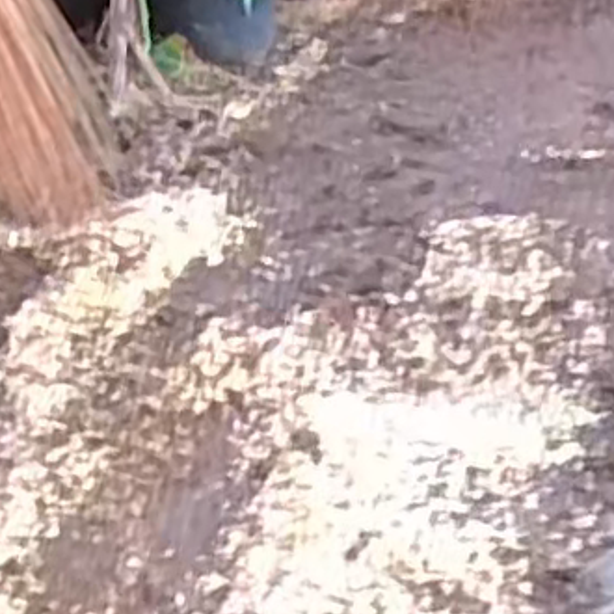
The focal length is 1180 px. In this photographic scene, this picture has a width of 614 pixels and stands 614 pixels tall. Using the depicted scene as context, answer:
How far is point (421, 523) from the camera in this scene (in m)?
0.837

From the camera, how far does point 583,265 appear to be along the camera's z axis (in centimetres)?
105.9

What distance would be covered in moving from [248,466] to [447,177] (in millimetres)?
437

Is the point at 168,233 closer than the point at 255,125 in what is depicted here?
Yes

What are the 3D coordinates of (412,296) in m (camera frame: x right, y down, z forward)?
(0.092, -0.010, 1.049)

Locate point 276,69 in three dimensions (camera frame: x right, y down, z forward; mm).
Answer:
(-38, -294, 1446)

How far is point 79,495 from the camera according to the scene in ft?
2.920

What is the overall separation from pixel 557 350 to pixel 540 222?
0.185 meters

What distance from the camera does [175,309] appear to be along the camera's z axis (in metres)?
1.069

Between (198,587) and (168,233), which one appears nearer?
(198,587)

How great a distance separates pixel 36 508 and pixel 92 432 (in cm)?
9.6

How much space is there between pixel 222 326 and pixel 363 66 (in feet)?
1.781

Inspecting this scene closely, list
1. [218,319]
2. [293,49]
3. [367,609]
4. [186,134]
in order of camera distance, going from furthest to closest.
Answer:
[293,49]
[186,134]
[218,319]
[367,609]

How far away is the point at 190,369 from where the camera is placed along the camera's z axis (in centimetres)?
99.2

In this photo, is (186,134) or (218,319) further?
(186,134)

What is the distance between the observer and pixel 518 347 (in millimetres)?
995

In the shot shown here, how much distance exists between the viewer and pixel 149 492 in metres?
0.895

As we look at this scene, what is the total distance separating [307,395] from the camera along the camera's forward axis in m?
0.961

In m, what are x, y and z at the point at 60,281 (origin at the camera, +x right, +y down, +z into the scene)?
(-0.232, -0.023, 1.099)

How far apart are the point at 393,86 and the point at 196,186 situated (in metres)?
0.309

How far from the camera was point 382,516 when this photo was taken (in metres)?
0.843

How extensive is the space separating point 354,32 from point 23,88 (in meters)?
0.572

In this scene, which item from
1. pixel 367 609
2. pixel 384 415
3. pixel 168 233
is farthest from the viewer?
pixel 168 233
